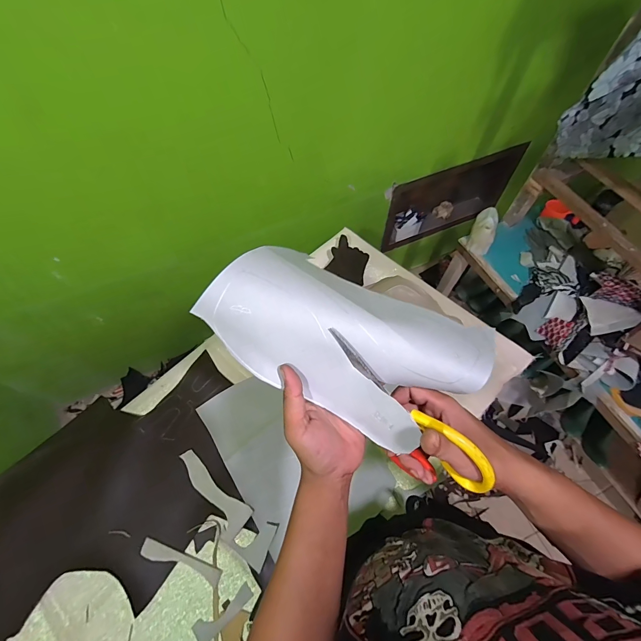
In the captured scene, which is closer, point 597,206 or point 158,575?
point 158,575

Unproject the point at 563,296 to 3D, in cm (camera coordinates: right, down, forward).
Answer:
(67.9, -6.7, 95.0)

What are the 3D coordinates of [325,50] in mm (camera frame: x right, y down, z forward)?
(12, -637, 823)

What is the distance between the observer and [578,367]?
0.912 metres

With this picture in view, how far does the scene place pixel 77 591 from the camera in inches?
24.13

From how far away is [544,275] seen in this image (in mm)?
997

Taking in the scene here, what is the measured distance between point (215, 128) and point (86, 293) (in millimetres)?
637

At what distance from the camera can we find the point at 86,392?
1.438 m

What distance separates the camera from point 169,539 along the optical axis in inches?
25.63

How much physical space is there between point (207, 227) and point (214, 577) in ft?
2.670

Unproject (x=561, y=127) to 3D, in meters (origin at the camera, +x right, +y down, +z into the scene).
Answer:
(0.587, -0.468, 0.834)

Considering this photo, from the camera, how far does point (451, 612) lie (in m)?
0.271

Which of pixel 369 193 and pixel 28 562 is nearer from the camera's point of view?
pixel 28 562

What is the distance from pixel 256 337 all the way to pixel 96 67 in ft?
2.525

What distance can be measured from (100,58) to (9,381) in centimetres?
105.7

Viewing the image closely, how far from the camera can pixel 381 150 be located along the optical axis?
1107mm

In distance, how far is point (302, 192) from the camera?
1097 mm

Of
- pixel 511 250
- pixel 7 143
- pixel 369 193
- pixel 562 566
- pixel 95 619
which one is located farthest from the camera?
pixel 369 193

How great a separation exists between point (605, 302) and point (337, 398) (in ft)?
3.136

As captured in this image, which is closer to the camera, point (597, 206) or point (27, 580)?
point (27, 580)

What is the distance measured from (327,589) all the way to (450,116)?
1.252 m

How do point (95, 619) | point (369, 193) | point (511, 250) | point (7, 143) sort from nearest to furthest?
point (95, 619) < point (7, 143) < point (511, 250) < point (369, 193)

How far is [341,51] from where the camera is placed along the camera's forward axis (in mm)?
835
